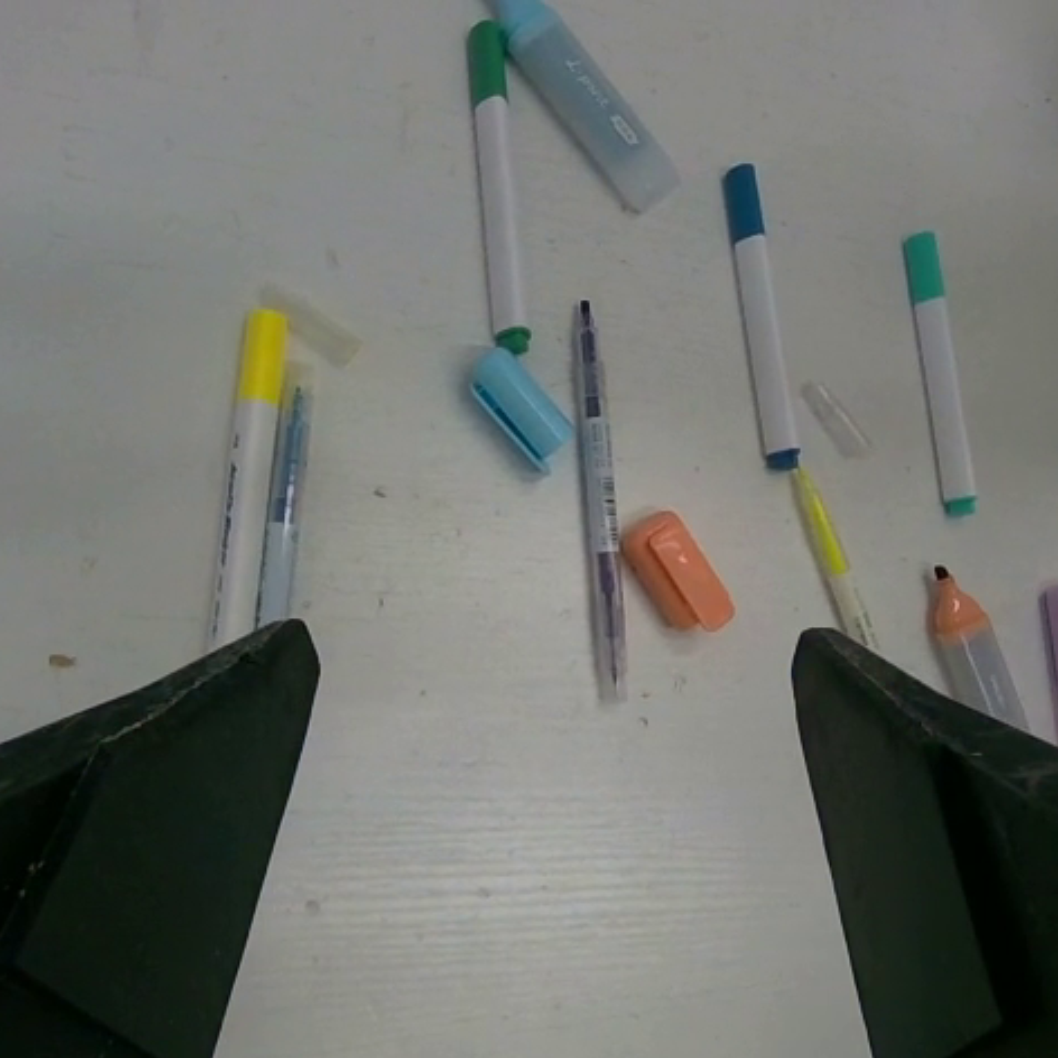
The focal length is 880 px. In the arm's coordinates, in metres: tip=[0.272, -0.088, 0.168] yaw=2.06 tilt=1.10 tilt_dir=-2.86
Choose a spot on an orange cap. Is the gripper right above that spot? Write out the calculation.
Orange cap: at (666, 559)
Going straight down, the gripper lands at: (397, 673)
Gap right in the picture ≈ 0.089 m
Gap up in the picture ≈ 0.041 m
Picture right, in the arm's axes = (cos(yaw), sin(yaw)) = (cos(2.06), sin(2.06)) = (-0.470, 0.883)
Picture up, in the arm's axes = (-sin(yaw), cos(yaw)) = (-0.883, -0.470)
Move = gap right × picture right + gap up × picture up = 0.089 × (-0.470, 0.883) + 0.041 × (-0.883, -0.470) = (-0.078, 0.059) m
New position = tip + move = (0.272, -0.088) + (-0.078, 0.059) = (0.194, -0.029) m
Distance to move = √((-0.078)² + 0.059²) = 0.098 m
Lined up (within 0.02 m)? 0.098 ≥ 0.02, so no
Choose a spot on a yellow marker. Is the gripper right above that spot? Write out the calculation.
Yellow marker: at (830, 550)
Going straight down, the gripper lands at: (397, 673)
Gap right in the picture ≈ 0.164 m
Gap up in the picture ≈ 0.050 m
Picture right, in the arm's axes = (cos(yaw), sin(yaw)) = (cos(2.06), sin(2.06)) = (-0.470, 0.883)
Picture up, in the arm's axes = (-sin(yaw), cos(yaw)) = (-0.883, -0.470)
Move = gap right × picture right + gap up × picture up = 0.164 × (-0.470, 0.883) + 0.050 × (-0.883, -0.470) = (-0.121, 0.121) m
New position = tip + move = (0.272, -0.088) + (-0.121, 0.121) = (0.151, 0.033) m
Distance to move = √((-0.121)² + 0.121²) = 0.171 m
Lined up (within 0.02 m)? 0.171 ≥ 0.02, so no
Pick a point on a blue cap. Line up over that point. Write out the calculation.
Blue cap: at (505, 391)
Going straight down, the gripper lands at: (397, 673)
Gap right in the picture ≈ 0.028 m
Gap up in the picture ≈ 0.093 m
Picture right, in the arm's axes = (cos(yaw), sin(yaw)) = (cos(2.06), sin(2.06)) = (-0.470, 0.883)
Picture up, in the arm's axes = (-sin(yaw), cos(yaw)) = (-0.883, -0.470)
Move = gap right × picture right + gap up × picture up = 0.028 × (-0.470, 0.883) + 0.093 × (-0.883, -0.470) = (-0.095, -0.019) m
New position = tip + move = (0.272, -0.088) + (-0.095, -0.019) = (0.177, -0.107) m
Distance to move = √((-0.095)² + (-0.019)²) = 0.097 m
Lined up before the move (within 0.02 m)? 0.097 ≥ 0.02, so no
